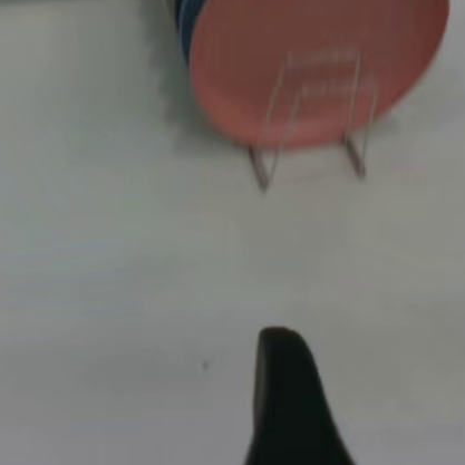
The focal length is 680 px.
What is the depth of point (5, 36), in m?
0.69
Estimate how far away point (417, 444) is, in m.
0.45
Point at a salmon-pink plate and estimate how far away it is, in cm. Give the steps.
Position in the image: (296, 2)
Opposite edges: (192, 46), (438, 46)
Size in pixels = 438 - 192 = 246 px
Real size ≈ 18.9 cm
Distance from the camera = focal length · real size / size in pixels = 680 · 18.9 / 246 = 52.2 cm
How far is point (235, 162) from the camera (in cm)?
59.2
